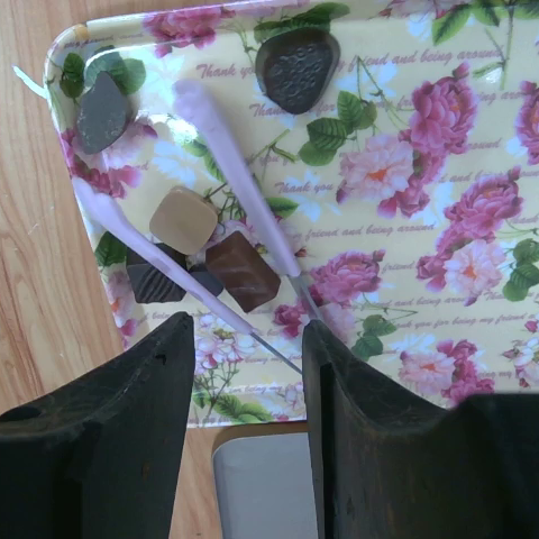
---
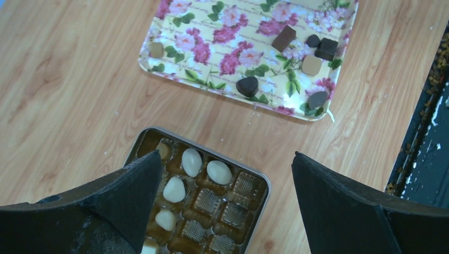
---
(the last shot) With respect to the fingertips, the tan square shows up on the right side of the frame.
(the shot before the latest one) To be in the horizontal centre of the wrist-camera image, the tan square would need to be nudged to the right.
